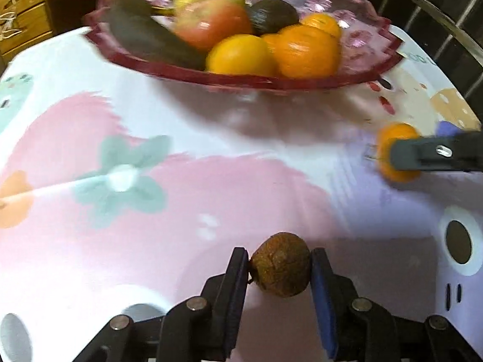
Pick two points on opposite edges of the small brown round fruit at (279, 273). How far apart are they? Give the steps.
Actual span: about 3.2 cm
Opposite edges: (277, 297), (283, 232)
Span in pixels = sqrt((283 - 277)^2 + (297 - 232)^2) = 65 px
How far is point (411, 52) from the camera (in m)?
0.330
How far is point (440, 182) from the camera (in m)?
0.207
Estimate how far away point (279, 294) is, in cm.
11.7
